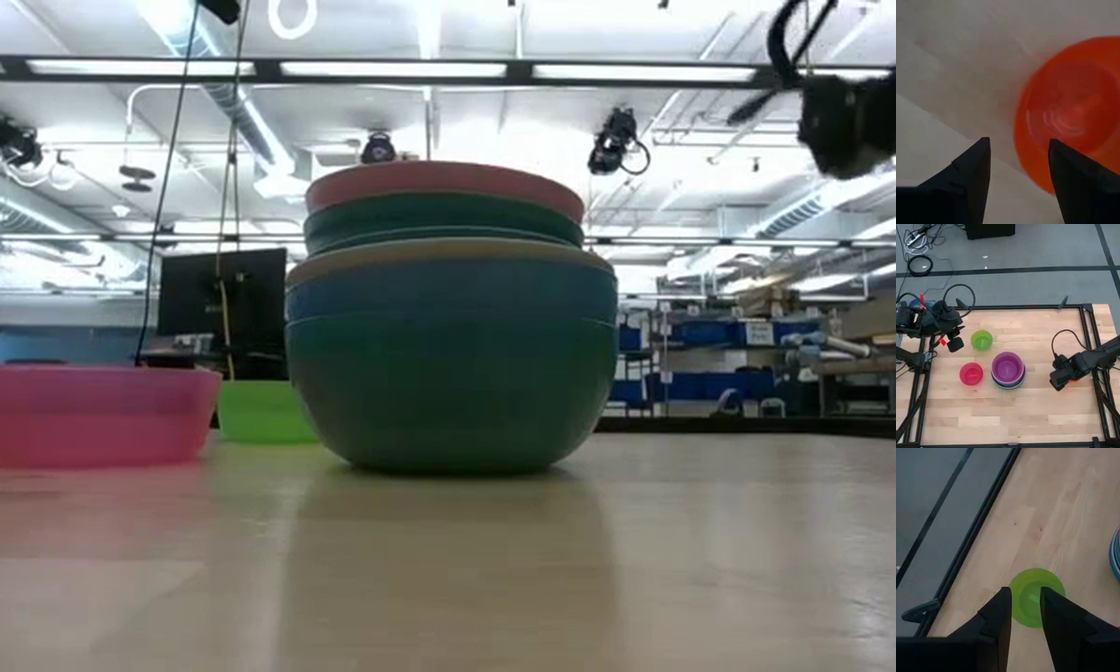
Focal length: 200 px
distance from camera to the orange bowl seen at column 1097, row 106 in millimeters? Leave out the unit.
187
Farther one, the point at column 945, row 165 or the point at column 896, row 63?
point at column 945, row 165
Range to the point at column 902, row 116 in millimeters? Leave out the unit.
176
If you measured from the camera, would the point at column 939, row 59 or the point at column 1009, row 162 be closer?
point at column 939, row 59
At what distance from the camera does the point at column 1052, row 104 appear in millimeters? Leave out the unit.
183
Could you check if the point at column 962, row 38 is closer to the camera than 74 millimeters?
No
